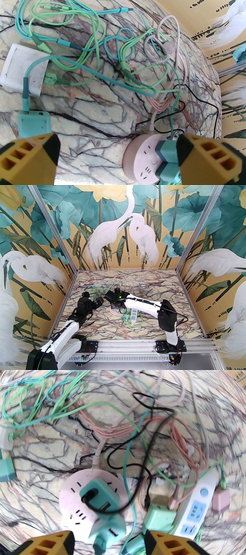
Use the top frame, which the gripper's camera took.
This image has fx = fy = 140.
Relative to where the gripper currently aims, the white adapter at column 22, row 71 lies 4.0 inches left and 1.2 inches up.
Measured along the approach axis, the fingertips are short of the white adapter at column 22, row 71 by 2.2 inches.
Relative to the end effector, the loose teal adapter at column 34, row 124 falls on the left.
